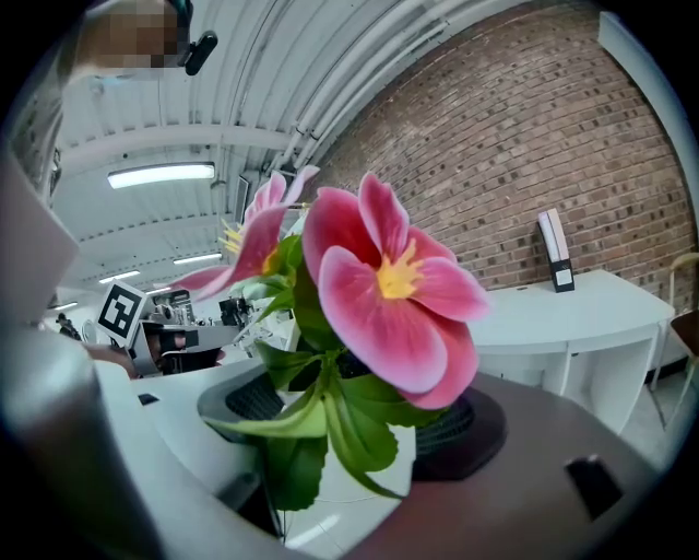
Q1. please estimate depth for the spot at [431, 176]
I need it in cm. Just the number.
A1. 94.0

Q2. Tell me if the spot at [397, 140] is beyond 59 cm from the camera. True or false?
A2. True.

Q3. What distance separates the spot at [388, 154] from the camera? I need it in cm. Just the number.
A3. 114.1

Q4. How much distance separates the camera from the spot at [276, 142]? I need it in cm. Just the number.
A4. 156.8

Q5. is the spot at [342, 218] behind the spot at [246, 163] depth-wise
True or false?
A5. False.

